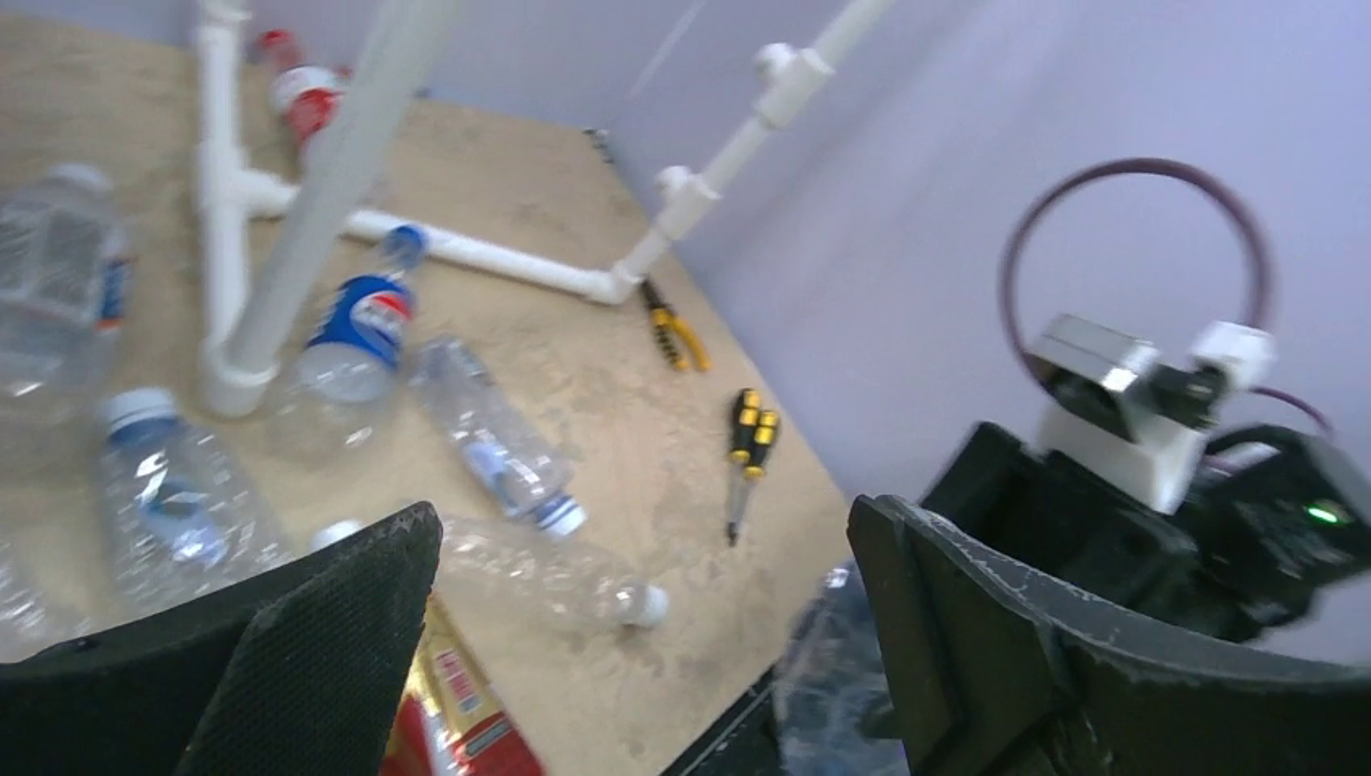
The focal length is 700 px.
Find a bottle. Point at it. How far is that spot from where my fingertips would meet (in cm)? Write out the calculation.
Where the fingertips would meet: at (658, 508), depth ≈ 14.8 cm
Bottle: at (511, 459), depth ≈ 51.3 cm
Ahead = object depth - fingertip depth = 51.3 - 14.8 = 36.5 cm
Right of the fingertips ≈ -12.8 cm
Down from the fingertips ≈ 2.4 cm
Total distance = √(ahead² + right² + down²) = √(36.5² + (-12.8)² + 2.4²) = 38.8 cm
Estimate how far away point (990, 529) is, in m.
0.295
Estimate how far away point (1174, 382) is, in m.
0.241
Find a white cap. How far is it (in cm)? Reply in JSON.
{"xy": [144, 403], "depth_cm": 36.7}
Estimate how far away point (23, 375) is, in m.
0.326
